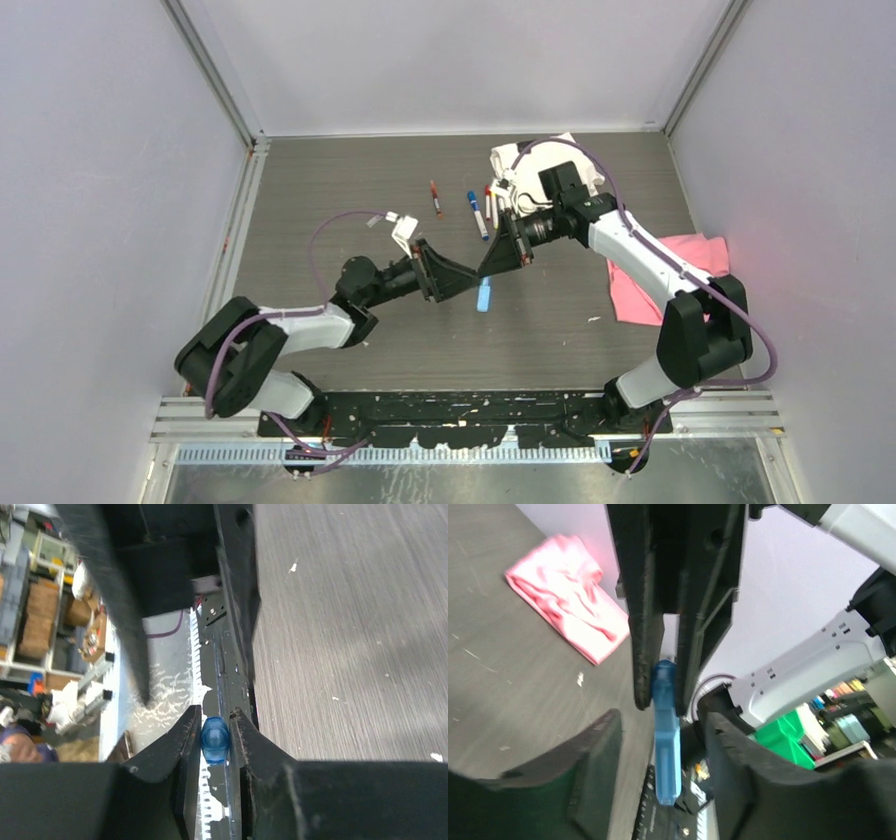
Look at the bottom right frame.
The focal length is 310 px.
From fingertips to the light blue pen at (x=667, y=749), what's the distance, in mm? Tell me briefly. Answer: 19 mm away.
